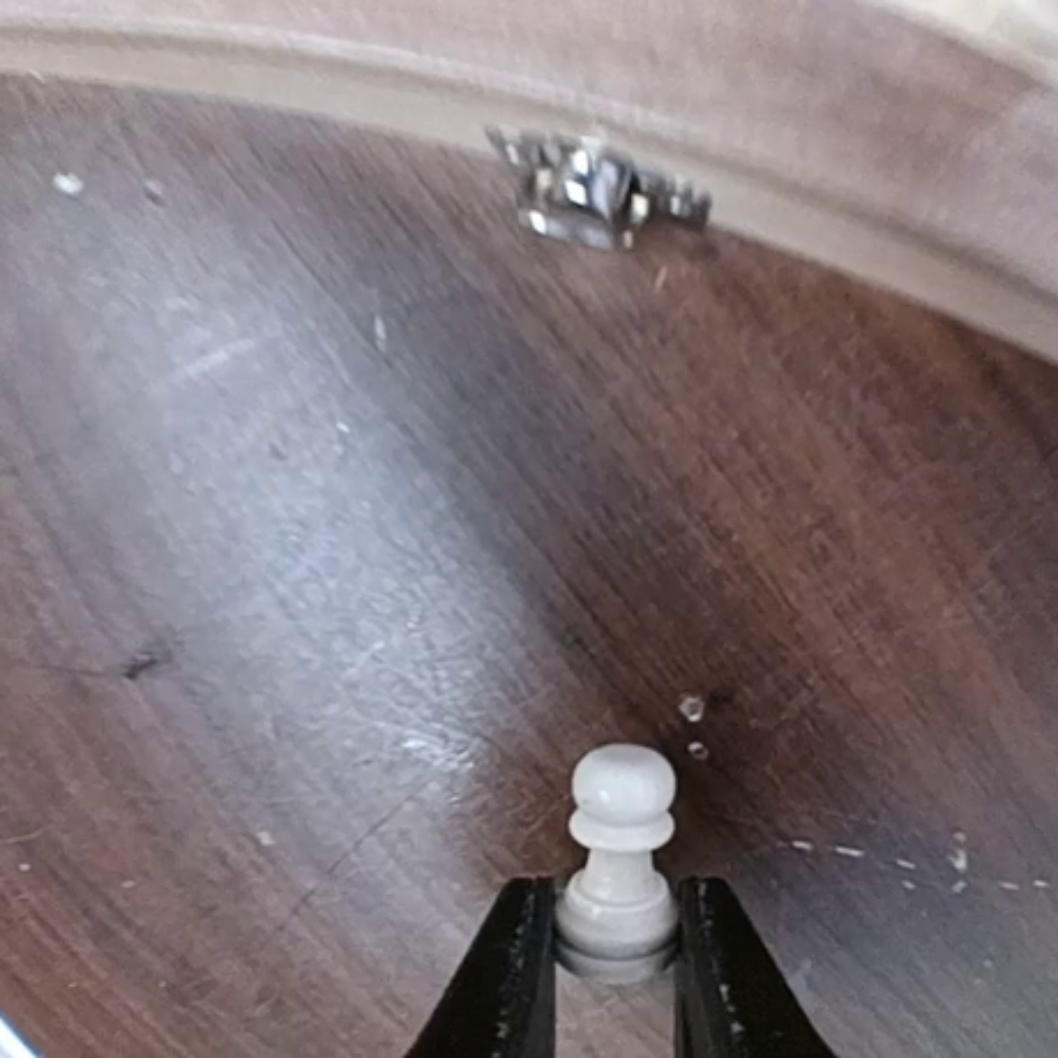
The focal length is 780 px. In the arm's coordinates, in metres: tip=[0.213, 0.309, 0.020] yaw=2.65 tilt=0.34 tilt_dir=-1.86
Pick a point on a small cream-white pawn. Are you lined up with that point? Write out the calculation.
Small cream-white pawn: pixel (616, 909)
Spot straight below the gripper: (616, 917)
Gap right in the image ~ 0.000 m
Gap up in the image ~ 0.008 m
Image right, in the arm's axes = (cos(yaw), sin(yaw)) = (cos(2.65), sin(2.65)) = (-0.882, 0.472)
Image up, in the arm's axes = (-sin(yaw), cos(yaw)) = (-0.472, -0.882)
Move = gap right * image right + gap up * image up = 0.000 * (-0.882, 0.472) + 0.008 * (-0.472, -0.882) = (-0.004, -0.007) m
Goal = tip + move = (0.213, 0.309) + (-0.004, -0.007) = (0.209, 0.302) m
Length of the move = sqrt((-0.004)**2 + (-0.007)**2) = 0.008 m
Lined up (within 0.02 m)? 0.008 < 0.02, so yes
